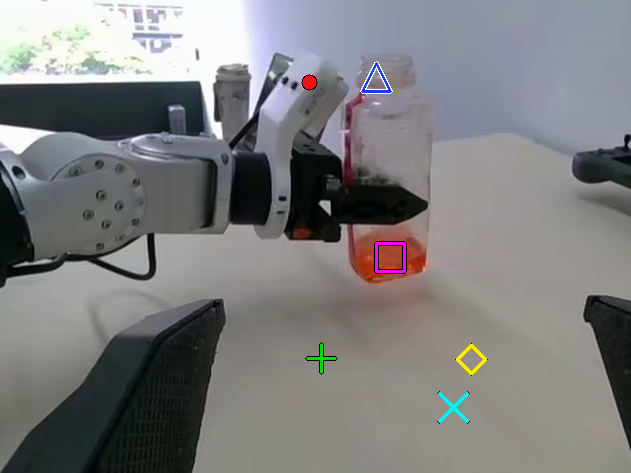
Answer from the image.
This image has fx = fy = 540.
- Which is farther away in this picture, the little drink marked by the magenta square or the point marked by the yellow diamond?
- The little drink marked by the magenta square
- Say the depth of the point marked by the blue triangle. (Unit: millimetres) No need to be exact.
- 357 mm
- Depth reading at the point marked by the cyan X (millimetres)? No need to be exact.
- 317 mm
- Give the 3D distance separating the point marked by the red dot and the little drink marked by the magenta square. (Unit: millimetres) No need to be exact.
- 144 mm
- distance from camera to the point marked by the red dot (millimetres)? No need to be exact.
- 353 mm
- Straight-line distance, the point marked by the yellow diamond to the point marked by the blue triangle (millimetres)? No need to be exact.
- 199 mm
